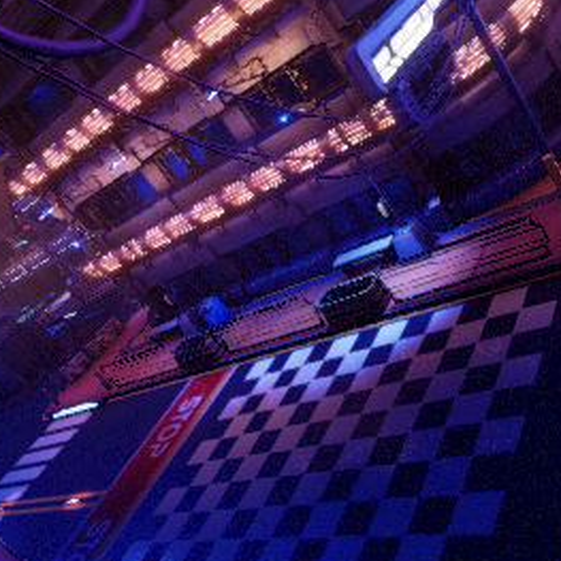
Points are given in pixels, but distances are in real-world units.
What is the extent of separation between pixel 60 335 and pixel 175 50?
3186 cm

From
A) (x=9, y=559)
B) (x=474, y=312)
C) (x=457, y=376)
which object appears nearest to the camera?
(x=9, y=559)

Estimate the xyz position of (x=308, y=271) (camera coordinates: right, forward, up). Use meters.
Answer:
(1.10, 26.07, 0.25)

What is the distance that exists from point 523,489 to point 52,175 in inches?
933

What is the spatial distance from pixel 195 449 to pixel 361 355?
6.03m

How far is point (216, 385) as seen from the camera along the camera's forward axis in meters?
24.0

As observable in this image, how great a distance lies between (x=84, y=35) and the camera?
2479 cm

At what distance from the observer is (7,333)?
42.9 m

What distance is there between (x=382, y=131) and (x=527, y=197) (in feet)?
15.6

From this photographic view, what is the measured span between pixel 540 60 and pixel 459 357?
9915mm

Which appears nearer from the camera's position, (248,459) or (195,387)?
(248,459)

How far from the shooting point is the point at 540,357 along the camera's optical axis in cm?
1405

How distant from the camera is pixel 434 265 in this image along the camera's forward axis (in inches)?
803

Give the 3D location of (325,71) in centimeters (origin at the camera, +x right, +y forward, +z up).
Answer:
(143, 2156, 642)

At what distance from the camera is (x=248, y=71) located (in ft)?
69.4

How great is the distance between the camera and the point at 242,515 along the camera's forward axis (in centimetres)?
1619

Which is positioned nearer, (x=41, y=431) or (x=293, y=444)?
(x=293, y=444)

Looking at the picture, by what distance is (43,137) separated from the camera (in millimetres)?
28175

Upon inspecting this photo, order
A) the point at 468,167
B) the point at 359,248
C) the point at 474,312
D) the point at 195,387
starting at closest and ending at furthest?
the point at 474,312 < the point at 468,167 < the point at 359,248 < the point at 195,387

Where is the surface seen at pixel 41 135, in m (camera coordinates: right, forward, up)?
(-9.50, 28.17, 5.71)

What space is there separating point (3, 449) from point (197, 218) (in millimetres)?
17679

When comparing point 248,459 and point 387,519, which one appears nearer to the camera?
point 387,519

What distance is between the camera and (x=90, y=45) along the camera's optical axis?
520 cm
